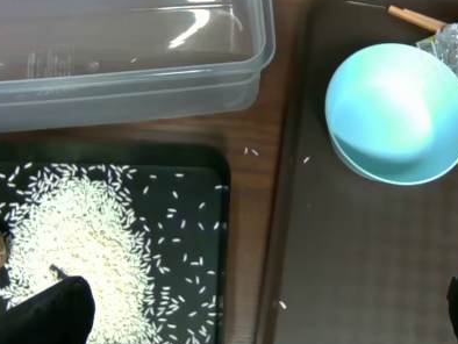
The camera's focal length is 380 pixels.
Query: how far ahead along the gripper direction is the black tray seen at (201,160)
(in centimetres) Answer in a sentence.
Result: For the fingertips to be even with the black tray seen at (201,160), the arm must advance 22.6 centimeters.
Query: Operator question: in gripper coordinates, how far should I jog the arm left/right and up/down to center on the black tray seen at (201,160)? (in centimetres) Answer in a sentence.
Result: The alignment correction needed for the black tray seen at (201,160) in the end effector's frame is 6.2 centimeters to the left and 7.3 centimeters down.
